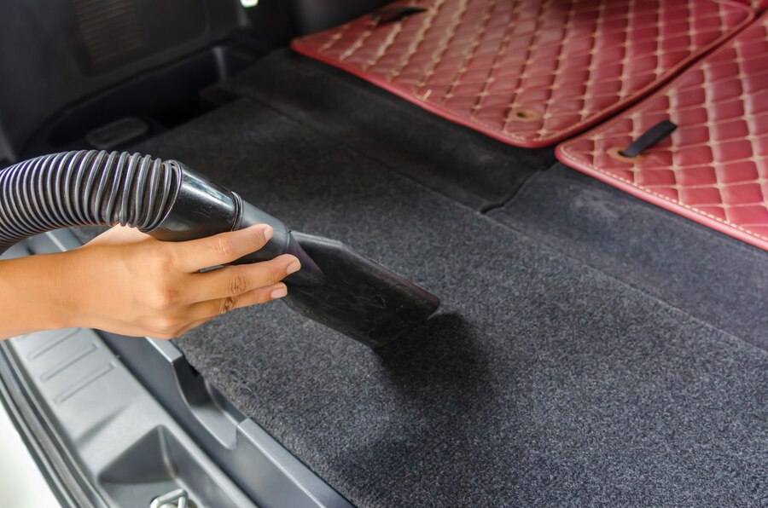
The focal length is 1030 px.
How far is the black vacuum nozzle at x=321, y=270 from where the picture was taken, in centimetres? approx. 94.5 cm
